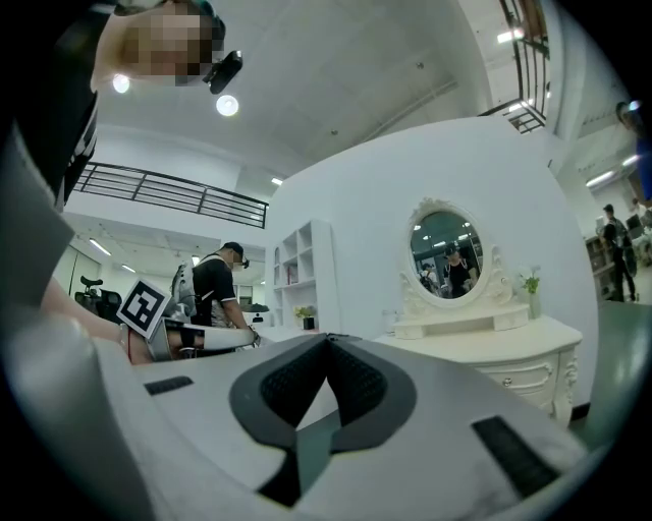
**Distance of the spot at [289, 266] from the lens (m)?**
1.94m or so.

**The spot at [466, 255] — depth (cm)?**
Around 74cm.

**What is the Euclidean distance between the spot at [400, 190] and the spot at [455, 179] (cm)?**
Close to 43cm.

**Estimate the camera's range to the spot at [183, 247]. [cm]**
The camera is 296cm from the spot at [183, 247].

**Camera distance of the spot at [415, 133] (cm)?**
I'd estimate 105cm.

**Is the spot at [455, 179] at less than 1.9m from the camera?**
Yes

